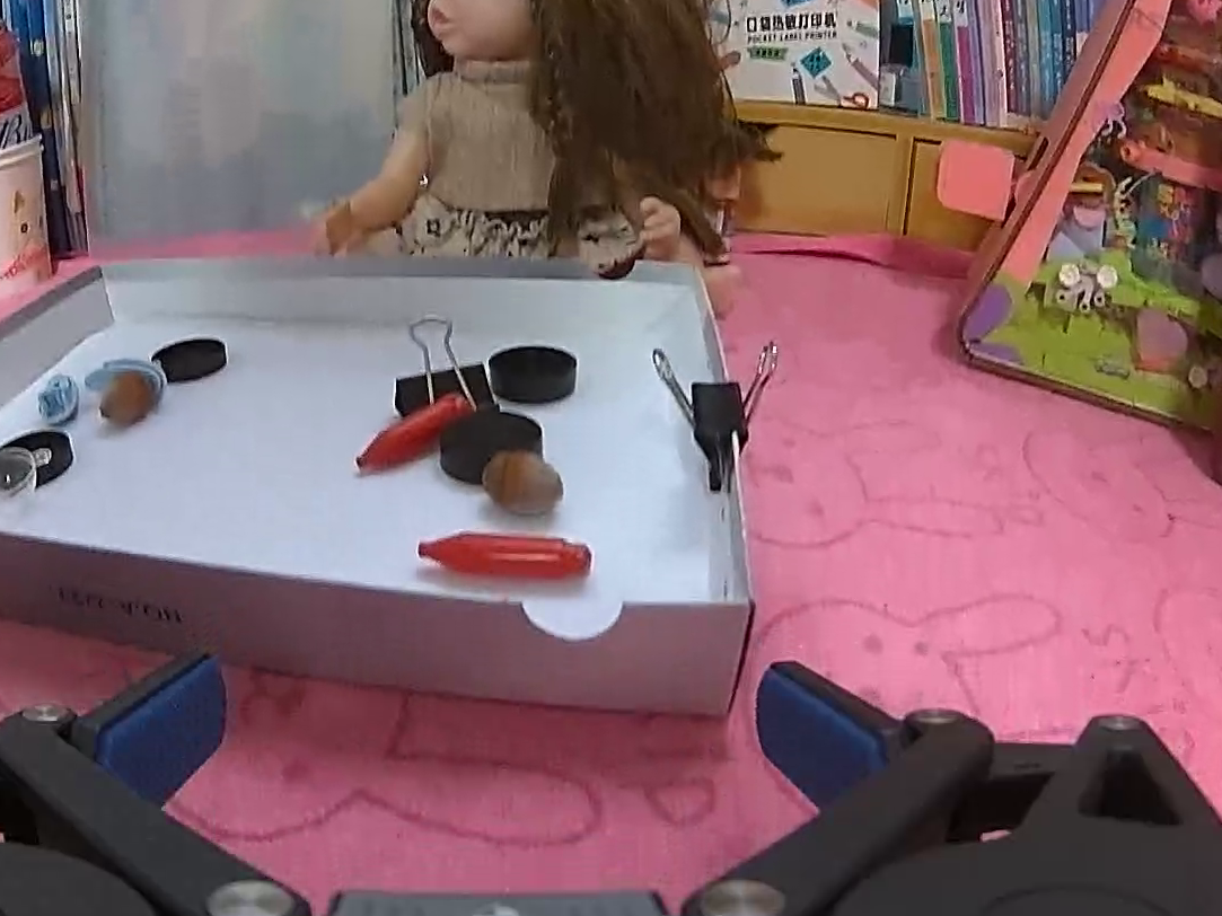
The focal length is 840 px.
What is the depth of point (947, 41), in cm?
43.4
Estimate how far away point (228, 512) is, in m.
0.257
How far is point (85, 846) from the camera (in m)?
0.064
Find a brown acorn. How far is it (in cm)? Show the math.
Location: (518, 477)
Edges: (492, 458), (552, 509)
Apparent size = √((552 − 492)² + (509 − 458)²) = 79 px
Physical size ≈ 2.3 cm
Depth = focal length × physical size ÷ apparent size = 840 × 2.3 ÷ 79 = 24.5 cm
